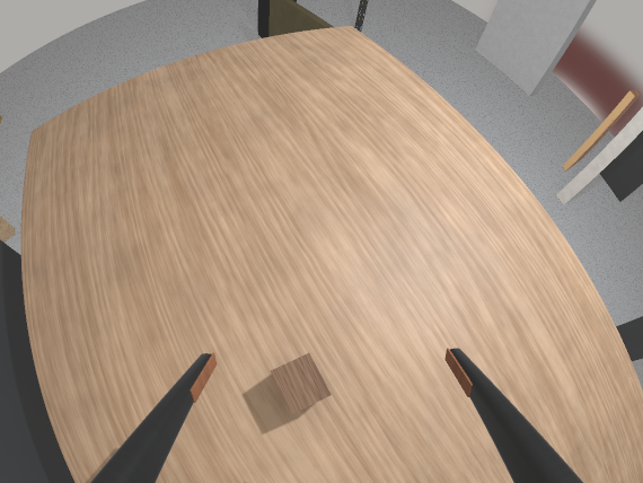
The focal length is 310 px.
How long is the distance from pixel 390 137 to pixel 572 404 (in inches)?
16.38

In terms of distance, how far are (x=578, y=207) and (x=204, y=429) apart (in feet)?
8.124

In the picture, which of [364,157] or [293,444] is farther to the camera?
[364,157]

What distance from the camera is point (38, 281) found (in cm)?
24.2

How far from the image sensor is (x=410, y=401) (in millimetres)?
240

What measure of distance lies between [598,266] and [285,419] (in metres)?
2.243

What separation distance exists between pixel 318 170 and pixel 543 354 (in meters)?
0.337

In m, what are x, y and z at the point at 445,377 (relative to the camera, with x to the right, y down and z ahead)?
(0.116, 0.127, 0.252)

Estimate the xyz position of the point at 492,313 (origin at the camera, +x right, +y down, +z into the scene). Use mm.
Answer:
(183, 75, 287)

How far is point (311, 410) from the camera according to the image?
230mm

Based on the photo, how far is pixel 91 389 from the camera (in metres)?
0.207

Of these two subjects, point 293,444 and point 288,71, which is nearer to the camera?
point 293,444

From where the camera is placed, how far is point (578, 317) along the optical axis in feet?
0.970

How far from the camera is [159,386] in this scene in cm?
22.1

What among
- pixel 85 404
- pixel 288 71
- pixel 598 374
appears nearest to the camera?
pixel 85 404

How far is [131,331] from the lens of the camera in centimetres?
23.9

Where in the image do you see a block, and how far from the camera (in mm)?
(300, 383), 209 mm

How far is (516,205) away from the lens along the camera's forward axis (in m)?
0.363
